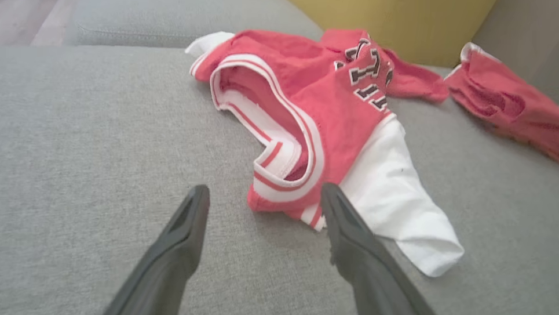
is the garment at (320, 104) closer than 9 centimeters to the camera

No.

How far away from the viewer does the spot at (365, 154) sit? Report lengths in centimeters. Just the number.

22.6

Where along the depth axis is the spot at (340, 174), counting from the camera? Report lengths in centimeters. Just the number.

19.8

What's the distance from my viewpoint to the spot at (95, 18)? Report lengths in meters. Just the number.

0.474

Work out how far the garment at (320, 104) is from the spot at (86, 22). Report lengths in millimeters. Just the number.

478

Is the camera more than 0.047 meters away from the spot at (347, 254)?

Yes.

